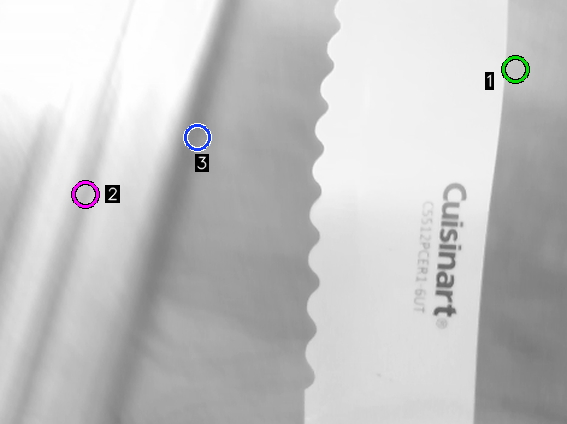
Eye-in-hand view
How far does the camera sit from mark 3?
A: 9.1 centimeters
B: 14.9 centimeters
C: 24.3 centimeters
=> C: 24.3 centimeters
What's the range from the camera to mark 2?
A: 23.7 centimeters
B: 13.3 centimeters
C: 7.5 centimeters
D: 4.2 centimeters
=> A: 23.7 centimeters
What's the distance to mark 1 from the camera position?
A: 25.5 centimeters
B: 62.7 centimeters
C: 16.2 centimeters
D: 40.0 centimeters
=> A: 25.5 centimeters
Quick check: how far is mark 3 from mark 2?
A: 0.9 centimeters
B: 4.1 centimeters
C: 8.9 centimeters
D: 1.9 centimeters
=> B: 4.1 centimeters
